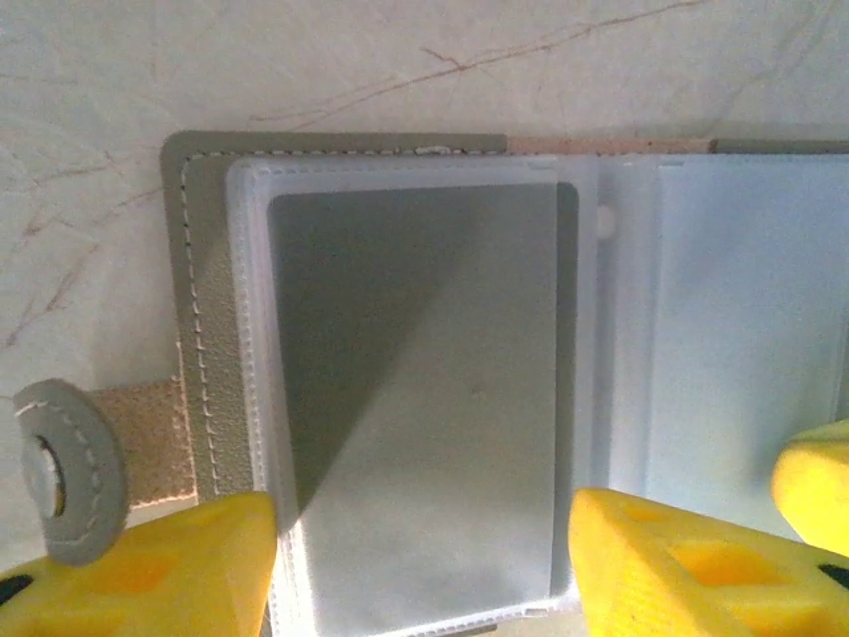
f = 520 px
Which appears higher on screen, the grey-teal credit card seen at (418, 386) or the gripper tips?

the grey-teal credit card seen at (418, 386)

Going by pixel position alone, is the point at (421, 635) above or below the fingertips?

below

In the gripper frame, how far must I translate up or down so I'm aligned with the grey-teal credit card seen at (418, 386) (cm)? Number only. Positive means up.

2.1

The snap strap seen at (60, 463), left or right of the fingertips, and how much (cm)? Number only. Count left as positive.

4.2

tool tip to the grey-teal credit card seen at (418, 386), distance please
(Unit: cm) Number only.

2.3

